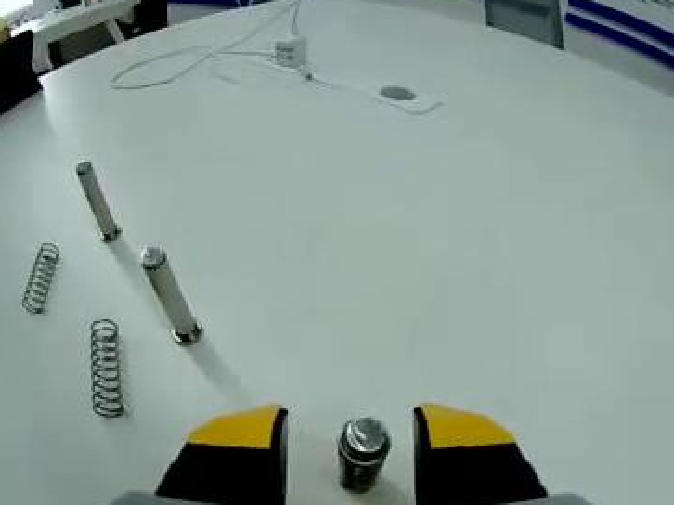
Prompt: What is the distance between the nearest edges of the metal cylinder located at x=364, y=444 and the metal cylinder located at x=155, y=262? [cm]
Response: approximately 9.8 cm

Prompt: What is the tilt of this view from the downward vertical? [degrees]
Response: approximately 45 degrees

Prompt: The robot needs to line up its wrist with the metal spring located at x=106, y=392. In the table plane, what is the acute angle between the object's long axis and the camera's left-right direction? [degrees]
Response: approximately 66 degrees

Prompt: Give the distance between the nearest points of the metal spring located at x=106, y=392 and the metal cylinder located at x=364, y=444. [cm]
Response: approximately 10.5 cm

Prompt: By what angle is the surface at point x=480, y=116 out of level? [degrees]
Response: approximately 0 degrees

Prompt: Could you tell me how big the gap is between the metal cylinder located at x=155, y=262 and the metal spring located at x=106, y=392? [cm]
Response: approximately 3.3 cm

